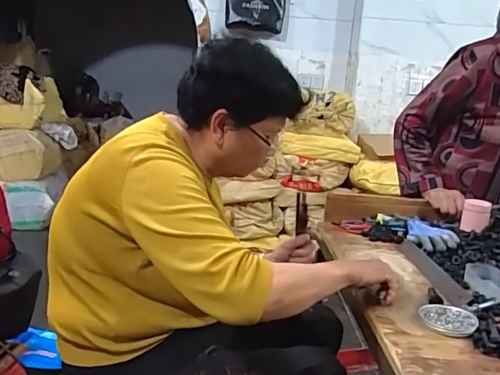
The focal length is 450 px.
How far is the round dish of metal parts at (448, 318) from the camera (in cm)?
74.6
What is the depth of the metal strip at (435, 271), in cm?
95.5
